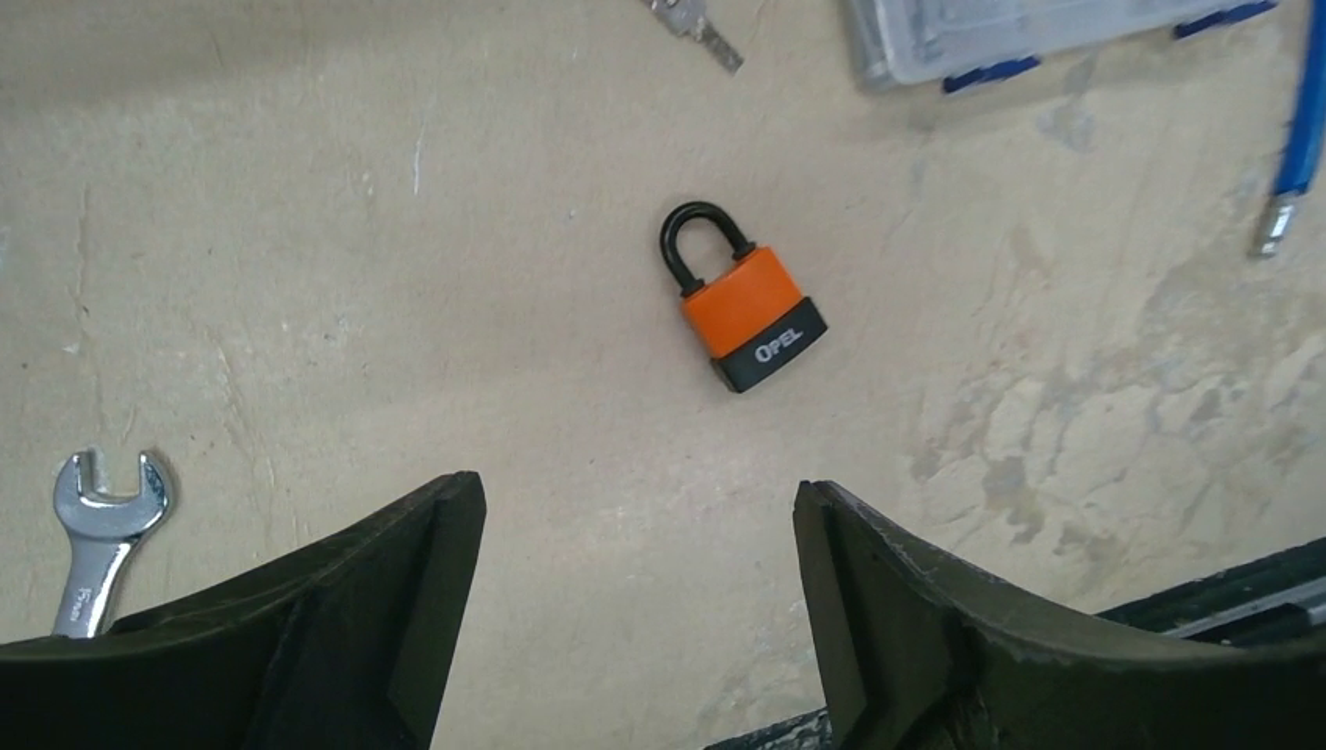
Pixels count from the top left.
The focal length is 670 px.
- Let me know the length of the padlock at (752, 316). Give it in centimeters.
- 7.3 centimeters.
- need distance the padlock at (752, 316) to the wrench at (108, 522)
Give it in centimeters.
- Somewhere around 23.7 centimeters.
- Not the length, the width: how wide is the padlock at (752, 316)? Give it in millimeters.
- Around 42 millimeters, I'd say.
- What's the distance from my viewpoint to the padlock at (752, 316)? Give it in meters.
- Somewhere near 0.256 meters.
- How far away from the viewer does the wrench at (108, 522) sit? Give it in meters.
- About 0.228 meters from the camera.
